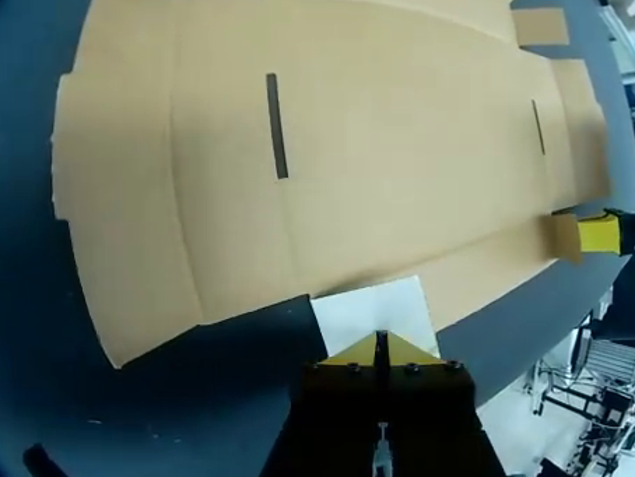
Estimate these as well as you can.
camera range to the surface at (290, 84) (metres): 0.11
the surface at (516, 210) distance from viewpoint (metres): 0.16
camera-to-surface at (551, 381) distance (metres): 1.16
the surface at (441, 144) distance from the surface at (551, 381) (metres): 1.85
